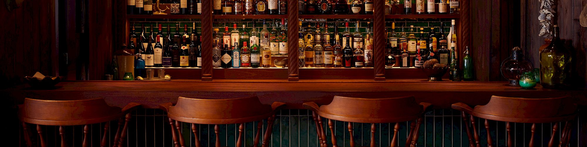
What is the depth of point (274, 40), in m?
3.59
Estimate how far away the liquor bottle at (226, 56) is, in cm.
356.4
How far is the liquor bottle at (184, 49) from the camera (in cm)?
361.1
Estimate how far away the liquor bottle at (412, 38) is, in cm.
360.0
